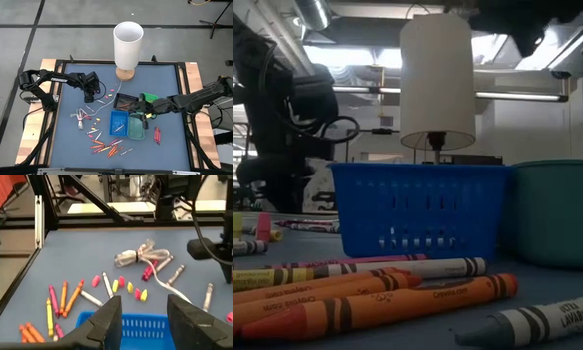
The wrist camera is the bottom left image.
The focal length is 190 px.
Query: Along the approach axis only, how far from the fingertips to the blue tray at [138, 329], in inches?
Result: about 6.3 inches
